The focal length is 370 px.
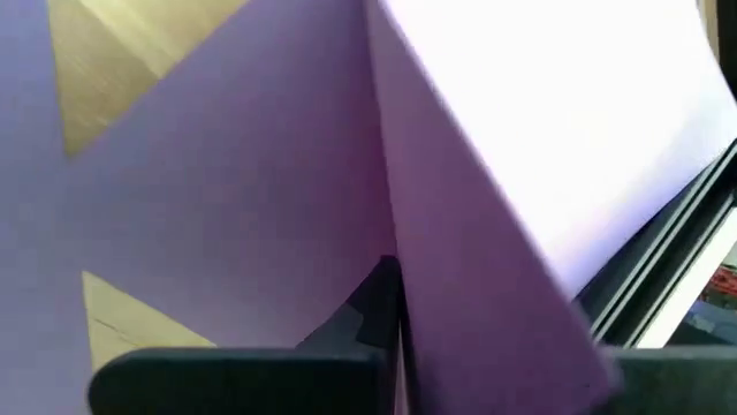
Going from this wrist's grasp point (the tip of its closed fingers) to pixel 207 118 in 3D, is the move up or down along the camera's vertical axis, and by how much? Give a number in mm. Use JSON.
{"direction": "up", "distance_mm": 45}

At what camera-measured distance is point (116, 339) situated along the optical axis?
11.2cm

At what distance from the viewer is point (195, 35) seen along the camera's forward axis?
0.336ft

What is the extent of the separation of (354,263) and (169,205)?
0.226ft

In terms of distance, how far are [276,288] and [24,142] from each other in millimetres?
81

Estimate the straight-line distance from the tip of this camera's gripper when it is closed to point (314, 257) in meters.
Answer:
0.042

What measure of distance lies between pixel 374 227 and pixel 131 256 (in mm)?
82

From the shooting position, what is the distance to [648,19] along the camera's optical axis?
0.201 meters

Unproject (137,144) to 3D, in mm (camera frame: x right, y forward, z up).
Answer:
(-63, 102, 18)

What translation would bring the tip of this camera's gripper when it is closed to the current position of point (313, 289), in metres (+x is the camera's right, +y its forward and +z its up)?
(-0.031, 0.033, -0.012)

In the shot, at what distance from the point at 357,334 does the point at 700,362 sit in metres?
0.043

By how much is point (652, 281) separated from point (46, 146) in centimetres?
33.0

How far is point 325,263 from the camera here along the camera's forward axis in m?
0.141

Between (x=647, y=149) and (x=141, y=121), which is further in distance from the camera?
(x=647, y=149)

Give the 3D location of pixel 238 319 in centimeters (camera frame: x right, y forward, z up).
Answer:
(-4.5, 13.0, -3.9)

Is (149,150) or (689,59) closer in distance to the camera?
(149,150)

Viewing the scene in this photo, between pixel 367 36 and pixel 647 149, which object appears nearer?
pixel 367 36

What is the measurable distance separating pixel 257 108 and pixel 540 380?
105 mm

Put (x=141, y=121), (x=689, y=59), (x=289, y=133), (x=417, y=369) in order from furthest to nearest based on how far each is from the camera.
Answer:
(x=689, y=59) → (x=289, y=133) → (x=141, y=121) → (x=417, y=369)

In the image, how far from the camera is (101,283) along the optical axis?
106 millimetres

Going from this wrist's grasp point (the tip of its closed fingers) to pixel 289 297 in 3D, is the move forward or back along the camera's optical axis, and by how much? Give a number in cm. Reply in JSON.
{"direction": "forward", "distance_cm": 2.9}

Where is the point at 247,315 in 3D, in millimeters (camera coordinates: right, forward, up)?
(-43, 131, -37)

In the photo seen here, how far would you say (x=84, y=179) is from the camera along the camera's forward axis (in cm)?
9.8

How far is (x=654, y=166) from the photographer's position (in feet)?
0.785

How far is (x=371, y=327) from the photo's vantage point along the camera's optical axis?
6.3 cm

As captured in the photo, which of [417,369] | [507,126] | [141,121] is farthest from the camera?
[507,126]

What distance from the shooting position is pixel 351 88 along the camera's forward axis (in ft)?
0.421
